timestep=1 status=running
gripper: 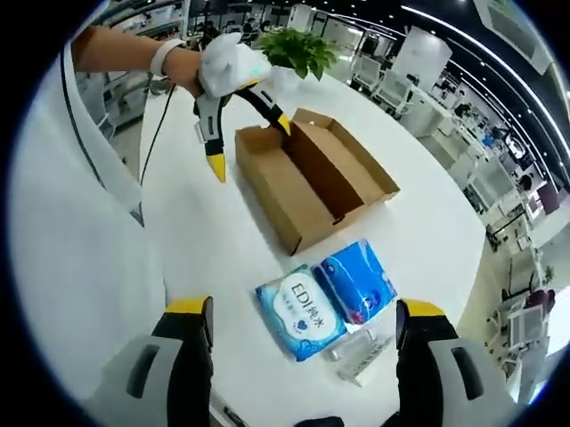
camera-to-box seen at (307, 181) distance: 45.3 cm.
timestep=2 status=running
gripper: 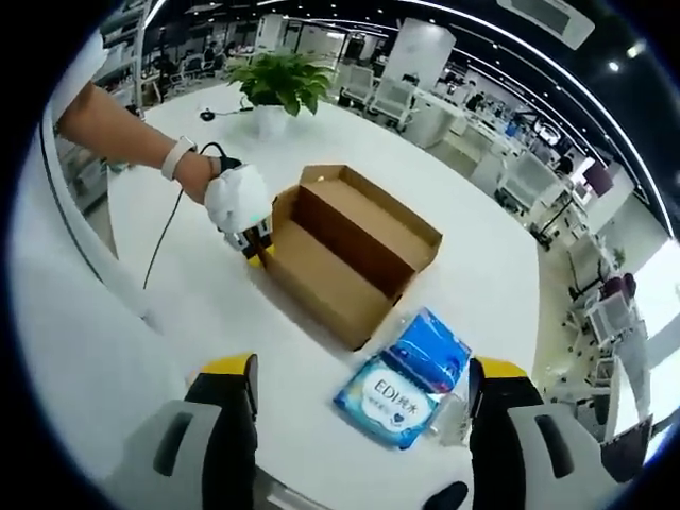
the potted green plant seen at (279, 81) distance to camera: 52.2 cm.
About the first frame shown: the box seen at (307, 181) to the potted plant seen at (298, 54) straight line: 58.3 cm.
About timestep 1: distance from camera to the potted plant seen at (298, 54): 55.3 cm.
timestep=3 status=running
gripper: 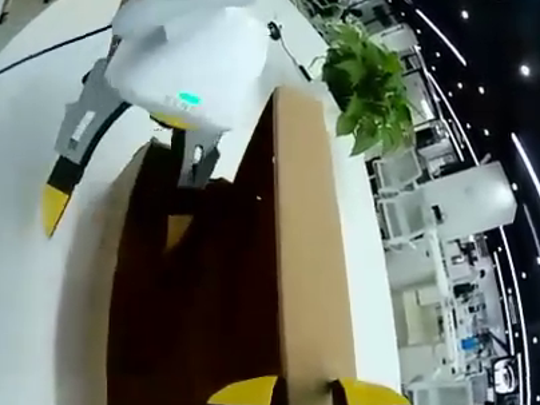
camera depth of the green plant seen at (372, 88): 60.3 cm.
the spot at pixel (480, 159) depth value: 450.4 cm.
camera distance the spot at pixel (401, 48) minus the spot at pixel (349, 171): 436.6 cm.
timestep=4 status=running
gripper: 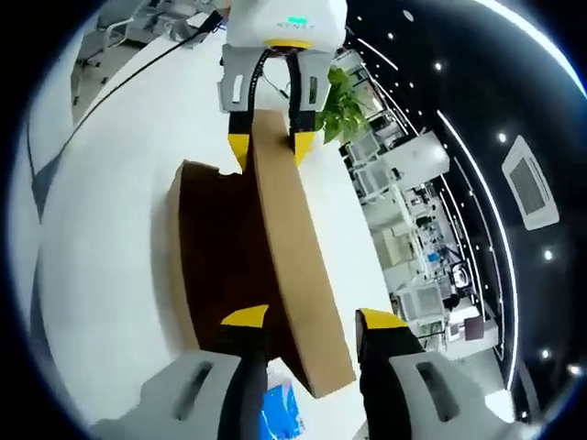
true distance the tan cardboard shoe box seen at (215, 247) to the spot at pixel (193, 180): 11.9 cm.
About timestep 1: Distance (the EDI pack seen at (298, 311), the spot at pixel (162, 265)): 26.8 cm.
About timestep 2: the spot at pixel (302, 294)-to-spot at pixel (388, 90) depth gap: 199.8 cm.
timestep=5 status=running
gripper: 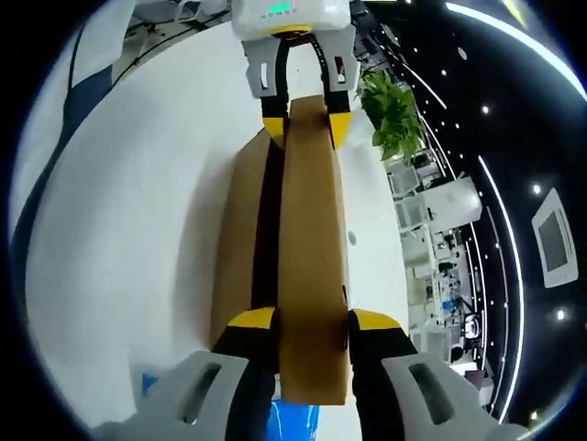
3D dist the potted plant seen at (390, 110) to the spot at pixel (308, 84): 32.6 cm.
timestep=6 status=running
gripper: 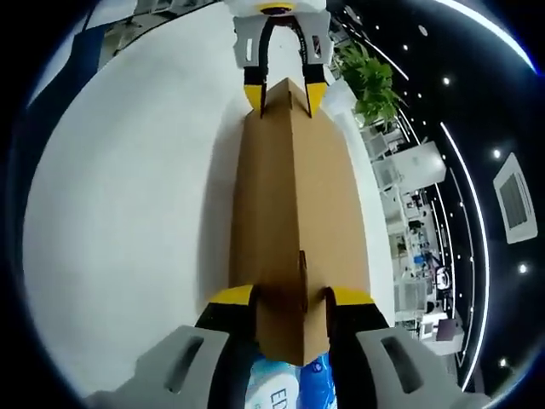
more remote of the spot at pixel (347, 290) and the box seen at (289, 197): The box seen at (289, 197).
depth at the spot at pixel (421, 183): 419.5 cm.
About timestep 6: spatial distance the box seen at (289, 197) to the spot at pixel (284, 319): 8.1 cm.
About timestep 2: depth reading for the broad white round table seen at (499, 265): 60.5 cm.
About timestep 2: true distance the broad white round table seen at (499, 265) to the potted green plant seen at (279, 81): 92.2 cm.
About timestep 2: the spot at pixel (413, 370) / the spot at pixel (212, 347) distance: 32.7 cm.
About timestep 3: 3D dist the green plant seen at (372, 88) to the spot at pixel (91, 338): 69.5 cm.
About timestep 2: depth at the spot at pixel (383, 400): 26.5 cm.
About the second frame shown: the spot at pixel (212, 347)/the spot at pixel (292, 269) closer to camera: The spot at pixel (212, 347).
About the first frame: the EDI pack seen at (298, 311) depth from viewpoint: 25.1 cm.
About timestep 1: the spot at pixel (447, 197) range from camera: 60.8 cm.
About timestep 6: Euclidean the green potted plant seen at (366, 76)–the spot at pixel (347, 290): 71.8 cm.
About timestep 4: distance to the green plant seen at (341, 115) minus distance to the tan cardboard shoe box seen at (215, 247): 28.4 cm.
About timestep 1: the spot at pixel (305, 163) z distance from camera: 43.9 cm.
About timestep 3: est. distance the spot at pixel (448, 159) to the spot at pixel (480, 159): 71.0 cm.
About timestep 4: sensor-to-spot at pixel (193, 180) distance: 25.4 cm.
